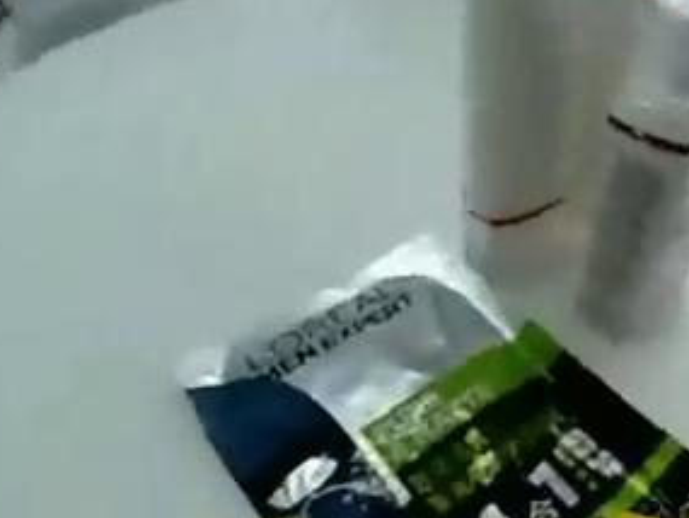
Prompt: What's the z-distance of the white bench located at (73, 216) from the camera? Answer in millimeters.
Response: ~288 mm.

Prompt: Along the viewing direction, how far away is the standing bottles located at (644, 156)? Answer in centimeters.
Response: ~12.2 cm.

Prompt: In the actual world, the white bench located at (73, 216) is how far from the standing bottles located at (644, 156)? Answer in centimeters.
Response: ~30.2 cm.

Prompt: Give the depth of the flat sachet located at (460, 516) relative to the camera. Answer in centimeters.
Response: ~12.4 cm.

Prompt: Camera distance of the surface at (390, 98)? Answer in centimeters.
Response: ~34.5 cm.

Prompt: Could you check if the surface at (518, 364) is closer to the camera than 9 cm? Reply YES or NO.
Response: NO.

